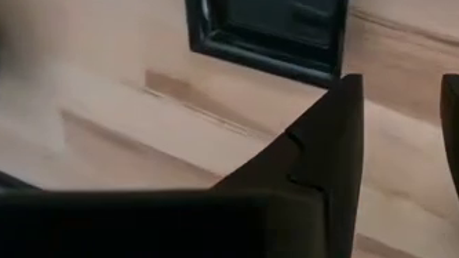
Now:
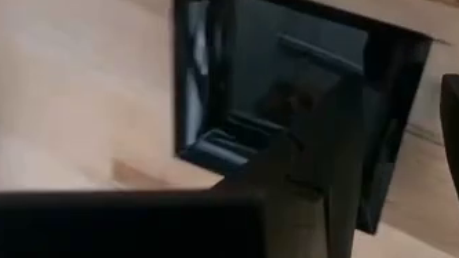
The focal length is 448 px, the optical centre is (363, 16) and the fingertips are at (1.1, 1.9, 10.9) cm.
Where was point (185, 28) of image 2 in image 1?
out of view
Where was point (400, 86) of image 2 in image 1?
out of view
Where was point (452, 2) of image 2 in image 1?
out of view
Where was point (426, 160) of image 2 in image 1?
[372, 37]
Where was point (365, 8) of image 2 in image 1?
out of view
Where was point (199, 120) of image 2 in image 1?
[207, 22]
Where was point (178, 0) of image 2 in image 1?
out of view
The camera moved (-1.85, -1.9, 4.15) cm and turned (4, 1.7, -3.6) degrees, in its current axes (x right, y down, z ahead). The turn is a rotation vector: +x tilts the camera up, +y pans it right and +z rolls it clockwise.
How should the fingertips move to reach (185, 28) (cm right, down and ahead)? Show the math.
Match in image 1: out of view, so can't triangulate
Depth ≈ 11.7 cm
Right of the camera = (x - centre x) * depth / focal length = (185 - 363) * 11.7 / 448 = -4.6 cm
Down from the camera = (y - centre y) * depth / focal length = (28 - 16) * 11.7 / 448 = 0.3 cm
Offset = (right, down, depth) - fingertips = (-4.6, 0.3, 11.7) - (1.1, 1.9, 10.9) = (-5.7, -1.6, 0.8) cm
Is that point where the fingertips would close? no
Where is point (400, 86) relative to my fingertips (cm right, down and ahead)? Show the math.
Match in image 1: out of view, so can't triangulate
Depth ≈ 11.2 cm
Right of the camera = (x - centre x) * depth / focal length = (400 - 363) * 11.2 / 448 = 0.9 cm
Down from the camera = (y - centre y) * depth / focal length = (86 - 16) * 11.2 / 448 = 1.8 cm
Offset = (right, down, depth) - fingertips = (0.9, 1.8, 11.2) - (1.1, 1.9, 10.9) = (-0.2, -0.1, 0.3) cm
Is that point where the fingertips would close? yes
